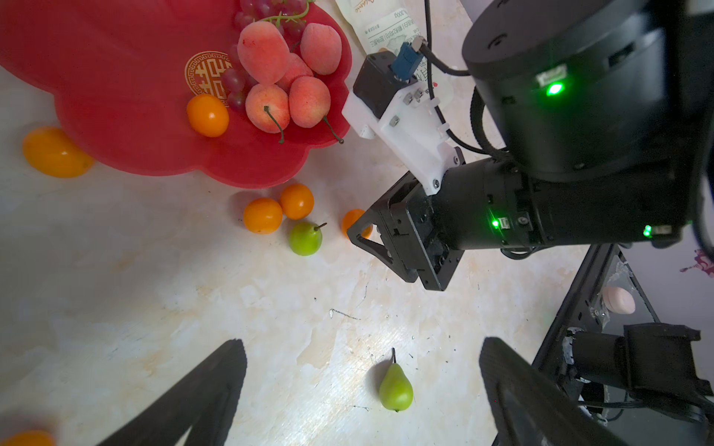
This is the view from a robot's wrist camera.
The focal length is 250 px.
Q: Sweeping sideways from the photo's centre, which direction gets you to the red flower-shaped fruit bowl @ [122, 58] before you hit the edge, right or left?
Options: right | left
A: left
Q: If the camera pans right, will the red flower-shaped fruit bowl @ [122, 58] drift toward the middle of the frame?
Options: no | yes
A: no
